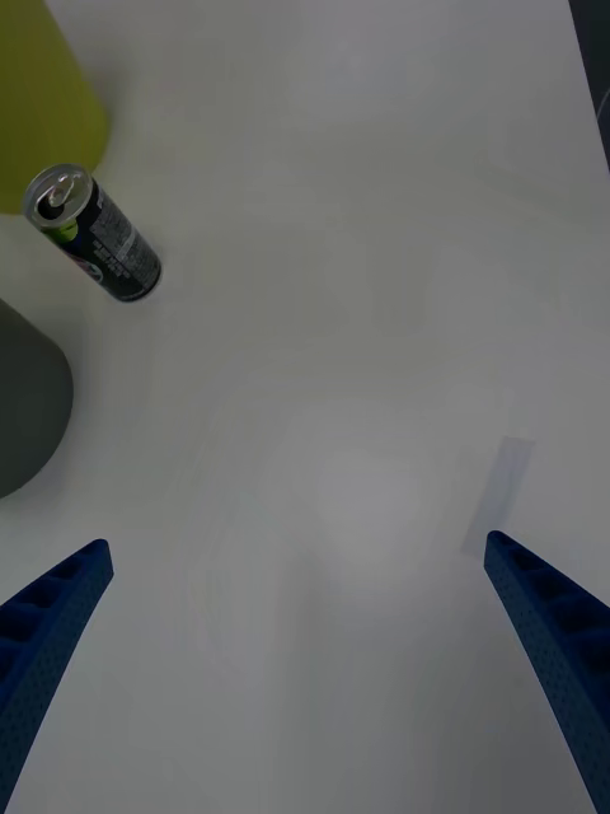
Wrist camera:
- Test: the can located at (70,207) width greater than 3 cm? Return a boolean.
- true
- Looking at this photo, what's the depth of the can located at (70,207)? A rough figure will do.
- about 33 cm
